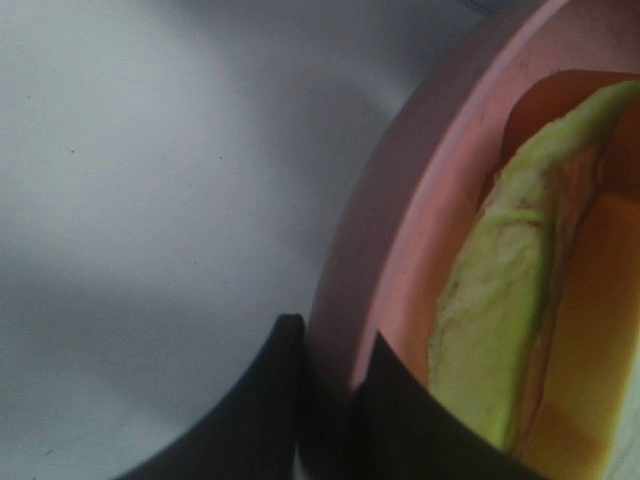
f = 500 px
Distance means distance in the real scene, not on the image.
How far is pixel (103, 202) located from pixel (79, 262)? roughly 3.0 cm
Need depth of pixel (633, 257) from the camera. The camera is 11.2 cm from pixel (633, 257).
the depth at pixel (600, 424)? That's 11.9 cm.
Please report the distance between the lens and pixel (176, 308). Around 26.7 cm.
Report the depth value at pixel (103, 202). Its depth is about 23.3 cm.
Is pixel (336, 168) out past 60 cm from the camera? no
